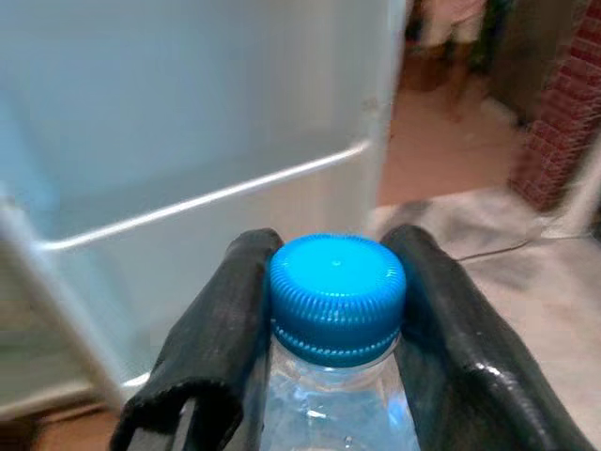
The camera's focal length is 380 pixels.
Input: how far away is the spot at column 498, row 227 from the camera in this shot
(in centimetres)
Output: 117.9
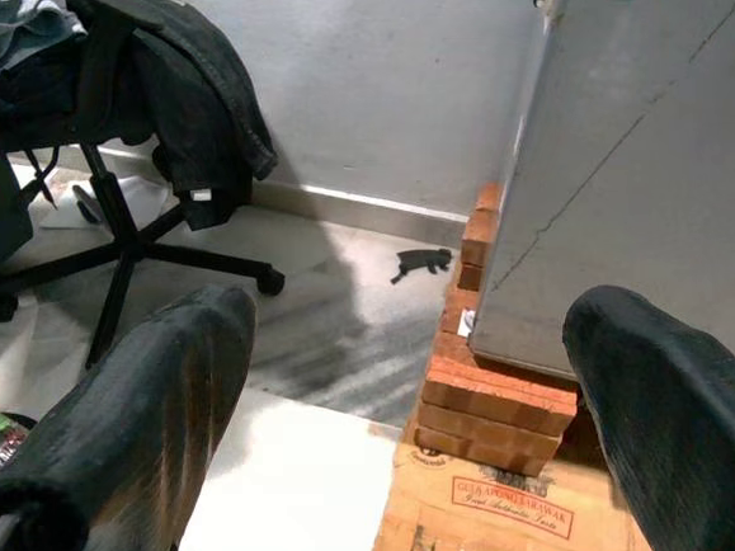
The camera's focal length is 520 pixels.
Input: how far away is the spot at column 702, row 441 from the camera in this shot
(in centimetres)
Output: 6.3
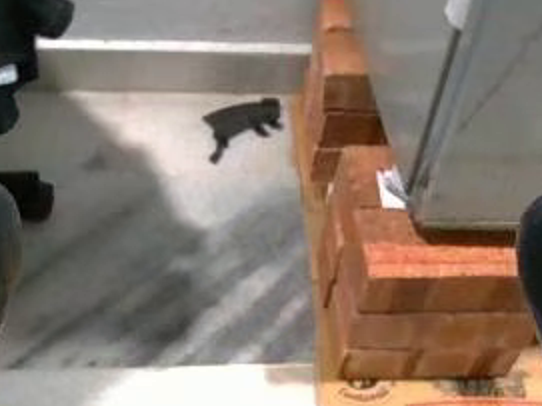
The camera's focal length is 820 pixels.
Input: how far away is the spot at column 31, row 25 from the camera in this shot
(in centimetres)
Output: 71.0
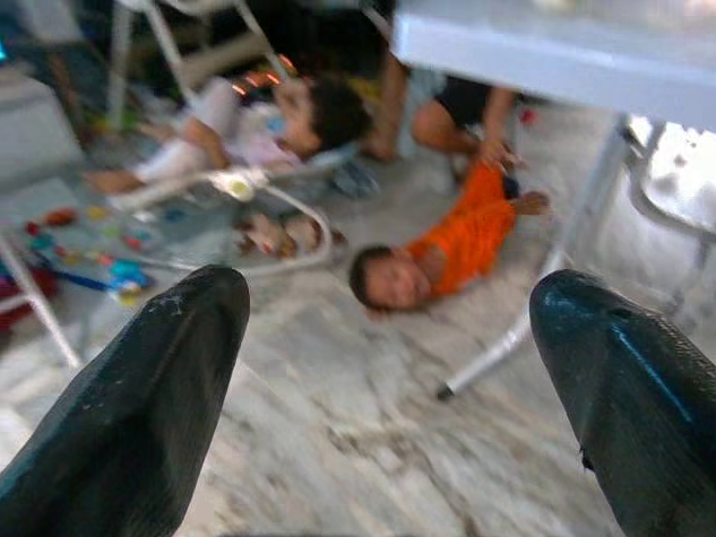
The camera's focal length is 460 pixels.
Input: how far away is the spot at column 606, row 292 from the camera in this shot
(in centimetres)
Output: 8.4
